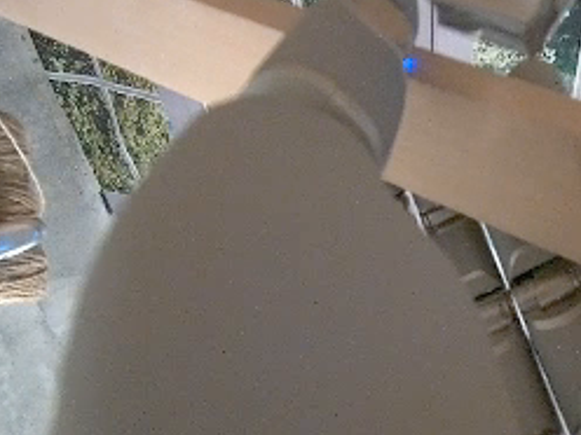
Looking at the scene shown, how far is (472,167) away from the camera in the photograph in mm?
119

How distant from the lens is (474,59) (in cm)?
55.7

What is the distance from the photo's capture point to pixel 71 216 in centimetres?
119.9

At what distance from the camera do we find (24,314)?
1.15 metres

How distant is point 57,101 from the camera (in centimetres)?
115.0

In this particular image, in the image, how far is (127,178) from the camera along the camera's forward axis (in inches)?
42.03

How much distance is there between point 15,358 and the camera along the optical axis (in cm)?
115.0

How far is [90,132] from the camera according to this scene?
1.06 metres
